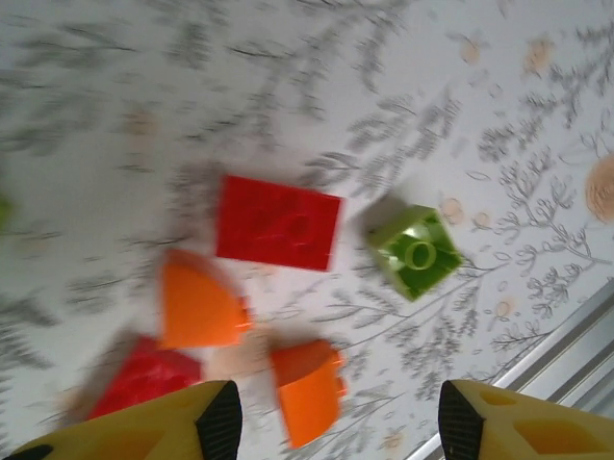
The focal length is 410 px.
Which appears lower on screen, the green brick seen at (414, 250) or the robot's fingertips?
the robot's fingertips
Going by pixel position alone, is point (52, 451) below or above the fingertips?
below
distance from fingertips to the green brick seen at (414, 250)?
101 millimetres
